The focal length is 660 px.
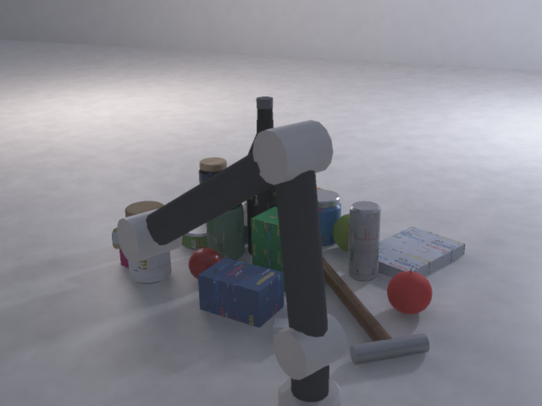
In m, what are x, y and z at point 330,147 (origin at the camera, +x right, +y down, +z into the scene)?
(0.066, -0.061, 0.737)

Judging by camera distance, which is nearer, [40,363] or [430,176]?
[40,363]

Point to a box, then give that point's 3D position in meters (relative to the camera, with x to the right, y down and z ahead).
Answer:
[241, 292], at (-0.045, 0.138, 1.026)

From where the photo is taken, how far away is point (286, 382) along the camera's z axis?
0.84m

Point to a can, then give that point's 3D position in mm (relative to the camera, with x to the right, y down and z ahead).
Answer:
(364, 240), at (160, 64, 1141)

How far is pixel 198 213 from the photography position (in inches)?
31.77

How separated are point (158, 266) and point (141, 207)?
0.11m

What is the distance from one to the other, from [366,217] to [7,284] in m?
0.65

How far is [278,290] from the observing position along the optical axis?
3.488ft

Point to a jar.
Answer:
(227, 233)

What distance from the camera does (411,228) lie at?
4.377 ft

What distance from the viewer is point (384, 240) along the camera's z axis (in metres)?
1.28

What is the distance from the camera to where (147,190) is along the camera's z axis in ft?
5.39

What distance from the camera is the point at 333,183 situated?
1672 mm

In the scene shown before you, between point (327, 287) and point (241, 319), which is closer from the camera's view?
point (241, 319)

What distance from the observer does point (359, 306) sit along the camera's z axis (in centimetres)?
103.9

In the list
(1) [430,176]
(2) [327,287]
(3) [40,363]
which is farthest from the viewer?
(1) [430,176]

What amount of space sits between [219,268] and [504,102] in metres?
1.77

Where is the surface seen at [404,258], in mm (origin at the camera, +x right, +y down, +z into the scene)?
(240, 100, 1207)

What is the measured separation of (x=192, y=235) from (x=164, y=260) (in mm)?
134

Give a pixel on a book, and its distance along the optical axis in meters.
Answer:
(417, 252), 1.230 meters
